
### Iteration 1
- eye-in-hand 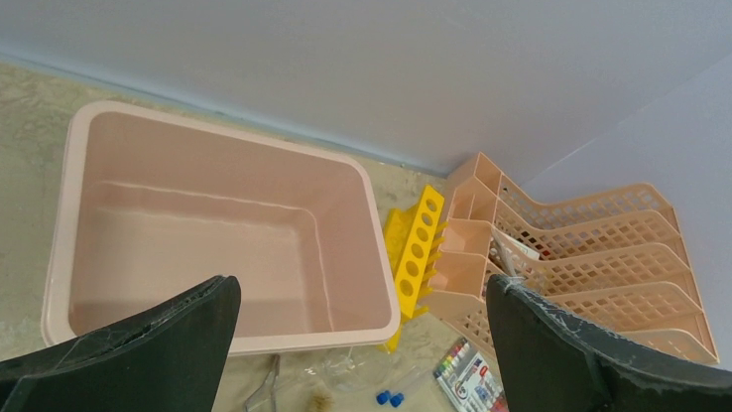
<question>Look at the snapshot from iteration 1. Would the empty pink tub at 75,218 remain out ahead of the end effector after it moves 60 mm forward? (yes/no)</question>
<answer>Yes</answer>

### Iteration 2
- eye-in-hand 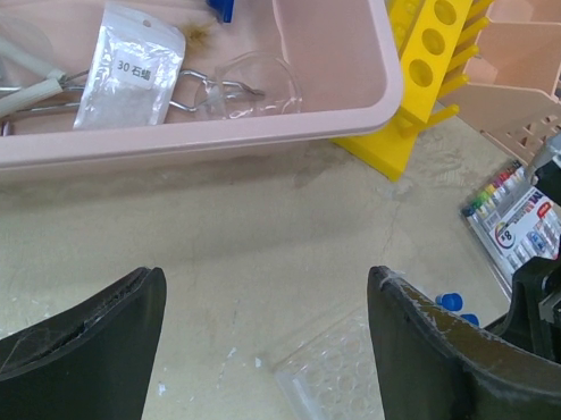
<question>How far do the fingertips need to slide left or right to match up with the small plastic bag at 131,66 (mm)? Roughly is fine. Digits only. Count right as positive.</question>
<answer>-102</answer>

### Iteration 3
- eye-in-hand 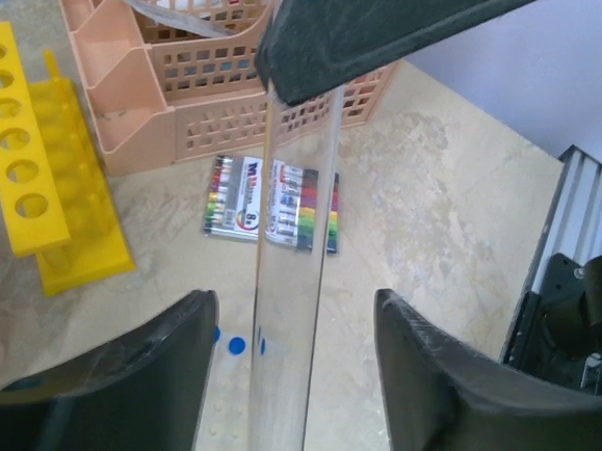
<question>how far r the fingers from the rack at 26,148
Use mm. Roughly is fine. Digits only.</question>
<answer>315</answer>
